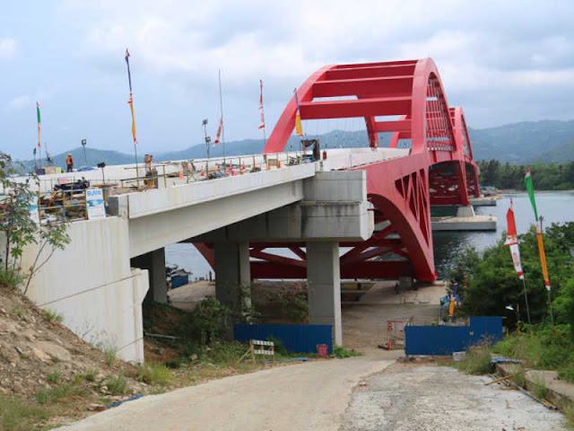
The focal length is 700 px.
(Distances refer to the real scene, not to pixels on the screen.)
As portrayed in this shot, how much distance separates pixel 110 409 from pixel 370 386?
616 centimetres

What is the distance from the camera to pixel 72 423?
9.62 m

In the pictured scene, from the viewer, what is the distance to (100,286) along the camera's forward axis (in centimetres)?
1309

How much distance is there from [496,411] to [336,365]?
10.6 meters

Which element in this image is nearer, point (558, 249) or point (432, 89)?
point (558, 249)

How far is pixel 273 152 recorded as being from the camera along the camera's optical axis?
127ft

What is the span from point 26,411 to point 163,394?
2.95 metres

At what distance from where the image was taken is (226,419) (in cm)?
1034

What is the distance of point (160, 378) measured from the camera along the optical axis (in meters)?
13.2

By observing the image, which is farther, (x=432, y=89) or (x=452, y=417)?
(x=432, y=89)

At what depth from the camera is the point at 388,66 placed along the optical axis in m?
51.0

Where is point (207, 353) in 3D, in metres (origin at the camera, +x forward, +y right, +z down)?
(19.81, -2.24, 3.88)

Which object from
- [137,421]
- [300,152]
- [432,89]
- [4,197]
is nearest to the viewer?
[137,421]

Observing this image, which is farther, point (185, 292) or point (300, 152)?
point (185, 292)

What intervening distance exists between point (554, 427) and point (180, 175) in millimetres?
12711

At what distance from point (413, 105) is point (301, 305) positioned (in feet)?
67.8

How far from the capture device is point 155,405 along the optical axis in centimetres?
1082

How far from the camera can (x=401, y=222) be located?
3791cm

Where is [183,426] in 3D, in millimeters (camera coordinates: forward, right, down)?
(9797, -1445, 2946)

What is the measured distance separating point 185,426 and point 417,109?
37.3 metres

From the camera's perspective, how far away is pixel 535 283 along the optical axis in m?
25.4

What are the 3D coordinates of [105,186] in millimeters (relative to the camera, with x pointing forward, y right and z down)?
(15242, -3941, -632)

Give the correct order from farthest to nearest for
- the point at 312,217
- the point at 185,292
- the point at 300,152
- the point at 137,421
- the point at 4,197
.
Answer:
1. the point at 185,292
2. the point at 300,152
3. the point at 312,217
4. the point at 4,197
5. the point at 137,421
